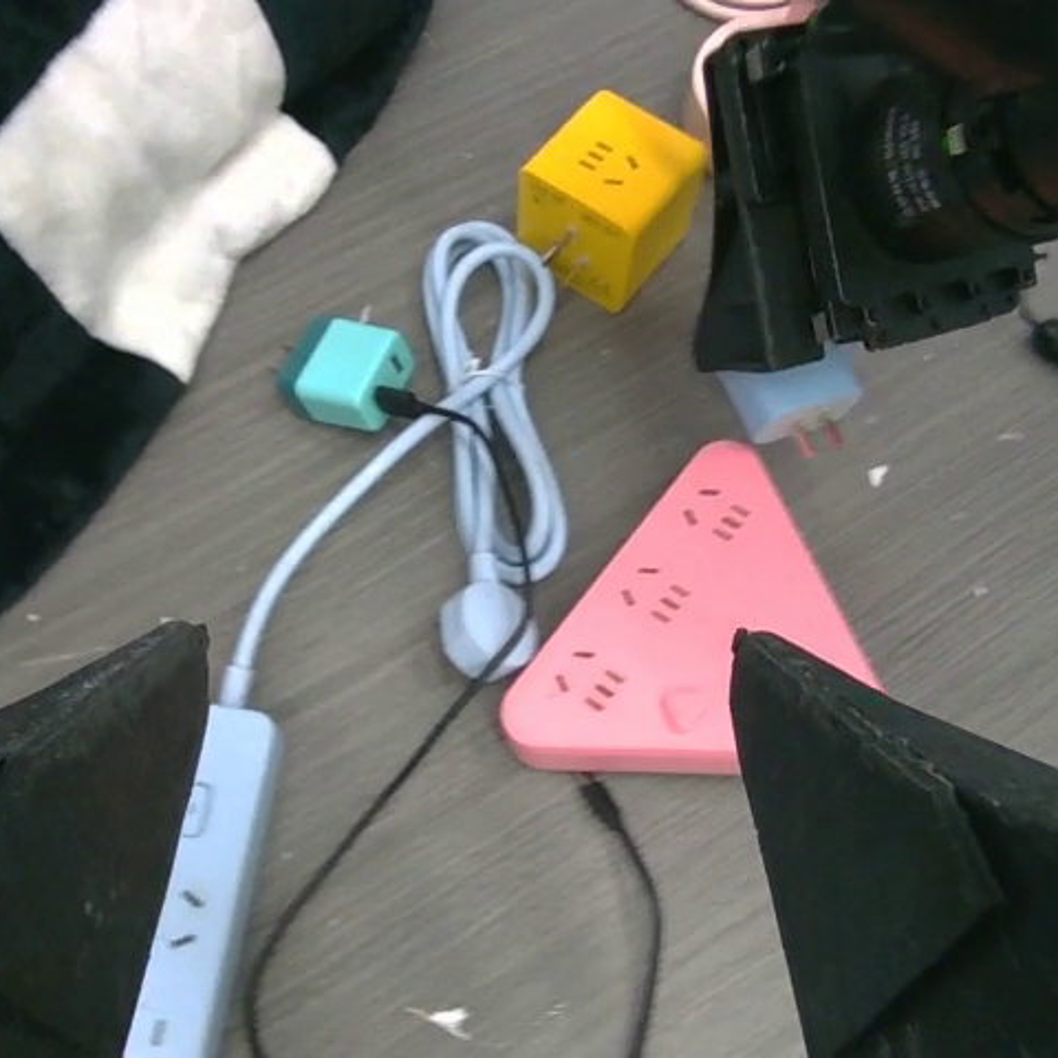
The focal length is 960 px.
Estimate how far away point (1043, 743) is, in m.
0.37
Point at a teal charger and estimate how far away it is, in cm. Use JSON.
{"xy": [349, 362], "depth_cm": 39.8}
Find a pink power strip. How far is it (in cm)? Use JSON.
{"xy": [616, 704], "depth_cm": 34.0}
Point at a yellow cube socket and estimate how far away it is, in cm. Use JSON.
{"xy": [616, 175], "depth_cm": 39.8}
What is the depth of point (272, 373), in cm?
43.3
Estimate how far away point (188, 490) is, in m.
0.41
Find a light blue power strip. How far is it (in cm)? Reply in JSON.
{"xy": [181, 1015], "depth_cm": 31.3}
